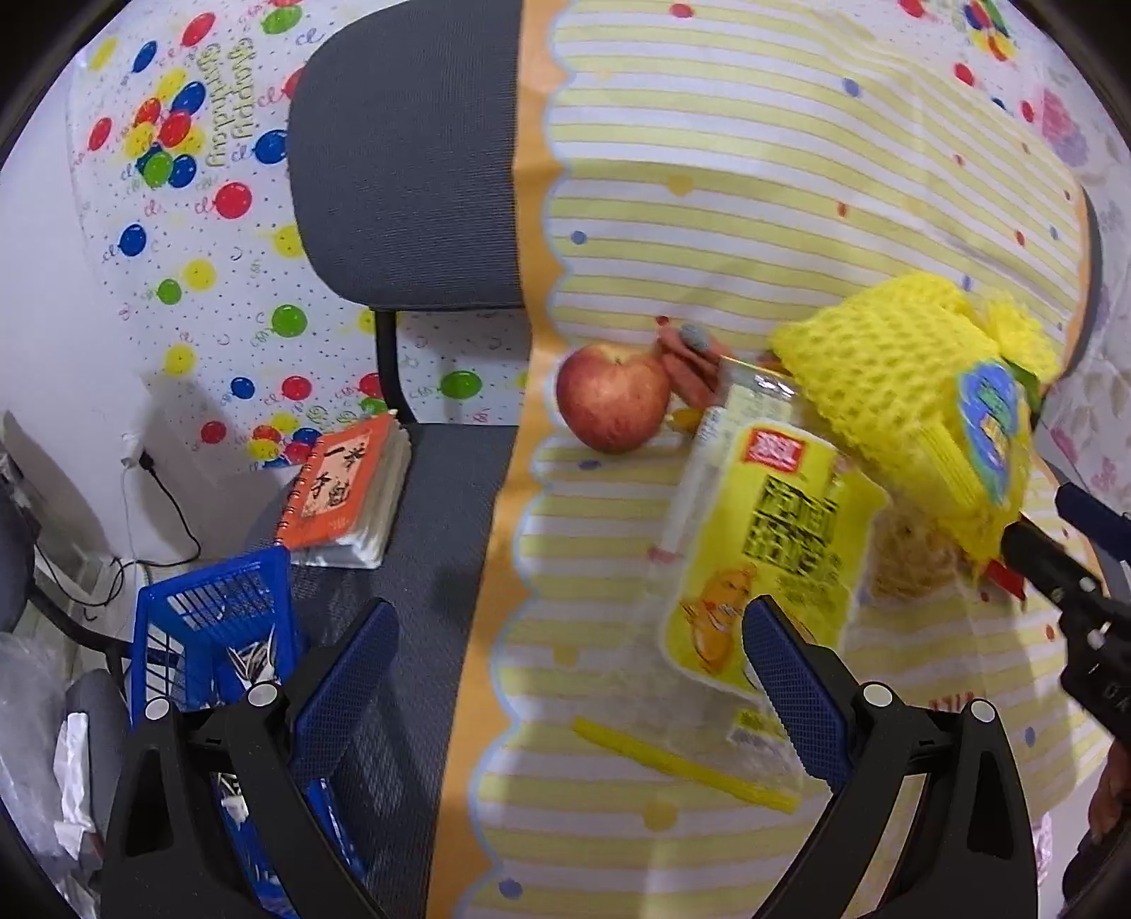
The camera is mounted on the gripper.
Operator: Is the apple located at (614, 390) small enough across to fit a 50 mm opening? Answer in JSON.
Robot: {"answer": false}
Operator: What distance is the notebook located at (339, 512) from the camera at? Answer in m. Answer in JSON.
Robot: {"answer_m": 0.229}
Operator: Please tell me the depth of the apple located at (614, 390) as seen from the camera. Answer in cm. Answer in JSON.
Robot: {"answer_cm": 26.1}
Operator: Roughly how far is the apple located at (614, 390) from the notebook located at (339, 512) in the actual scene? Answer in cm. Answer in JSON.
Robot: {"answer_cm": 18.0}
